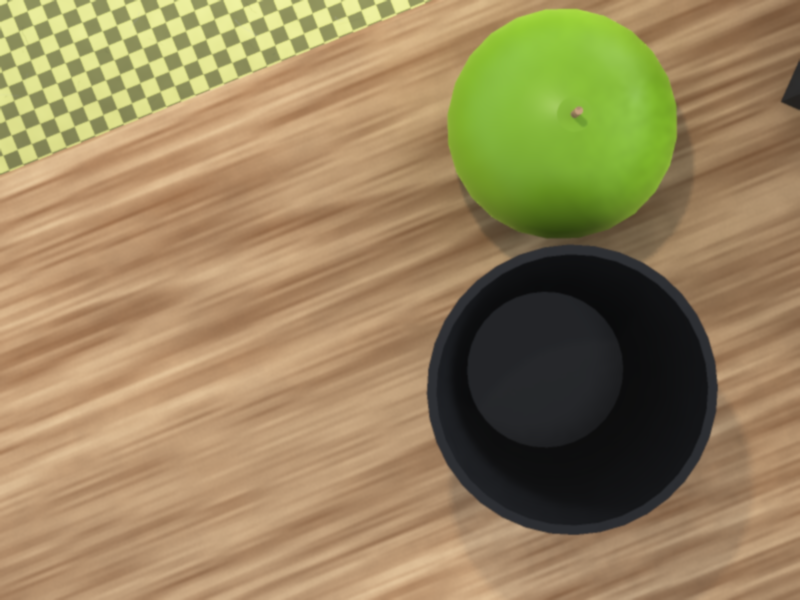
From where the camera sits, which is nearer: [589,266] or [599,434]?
[589,266]

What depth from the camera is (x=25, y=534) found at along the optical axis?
50.1 centimetres

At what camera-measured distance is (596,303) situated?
485mm

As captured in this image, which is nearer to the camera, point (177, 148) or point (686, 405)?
point (686, 405)

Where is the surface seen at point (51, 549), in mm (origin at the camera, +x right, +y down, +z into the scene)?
(-128, 92, 502)

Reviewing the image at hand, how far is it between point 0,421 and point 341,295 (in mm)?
134

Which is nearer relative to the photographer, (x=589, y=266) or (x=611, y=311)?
(x=589, y=266)

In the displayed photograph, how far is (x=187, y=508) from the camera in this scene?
1.644ft

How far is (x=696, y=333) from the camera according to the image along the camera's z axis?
41.8cm

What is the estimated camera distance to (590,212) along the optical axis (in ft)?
1.443

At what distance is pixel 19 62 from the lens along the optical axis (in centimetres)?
116.0

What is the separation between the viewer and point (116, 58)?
3.805 ft

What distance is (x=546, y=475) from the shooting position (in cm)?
46.5

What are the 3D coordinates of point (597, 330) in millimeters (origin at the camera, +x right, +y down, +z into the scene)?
(72, 11, 495)

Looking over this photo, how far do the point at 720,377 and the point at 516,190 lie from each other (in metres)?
0.120

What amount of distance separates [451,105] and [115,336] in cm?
15.1

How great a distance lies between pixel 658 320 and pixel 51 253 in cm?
22.0

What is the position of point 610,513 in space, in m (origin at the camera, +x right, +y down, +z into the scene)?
(0.066, 0.066, 0.424)

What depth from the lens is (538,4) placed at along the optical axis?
0.496 m

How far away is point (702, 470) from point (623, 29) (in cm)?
16.6

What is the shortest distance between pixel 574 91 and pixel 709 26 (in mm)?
97
